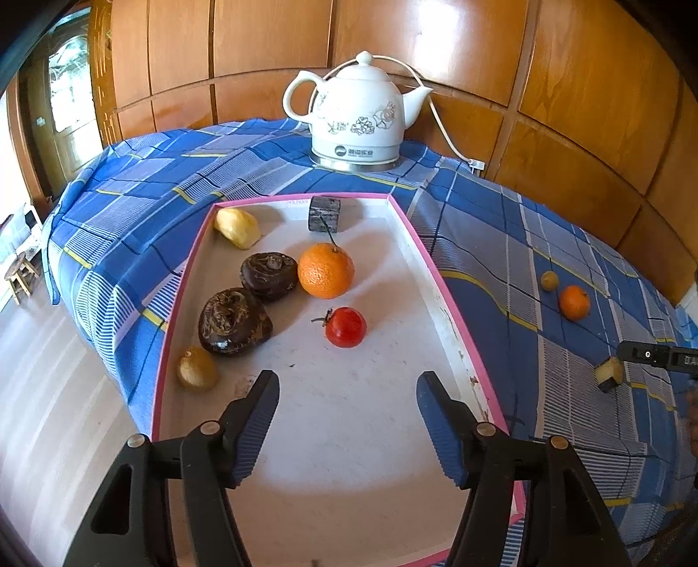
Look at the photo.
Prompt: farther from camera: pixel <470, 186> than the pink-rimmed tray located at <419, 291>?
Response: Yes.

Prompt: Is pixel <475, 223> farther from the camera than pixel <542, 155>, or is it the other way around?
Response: Pixel <542, 155>.

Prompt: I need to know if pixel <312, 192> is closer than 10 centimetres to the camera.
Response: No.

